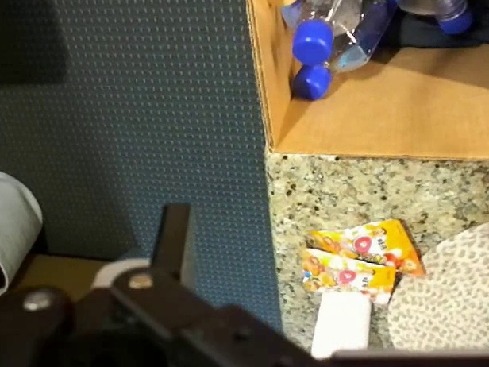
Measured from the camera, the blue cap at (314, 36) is 17.3 inches away.
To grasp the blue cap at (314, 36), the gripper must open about 1.2 inches.
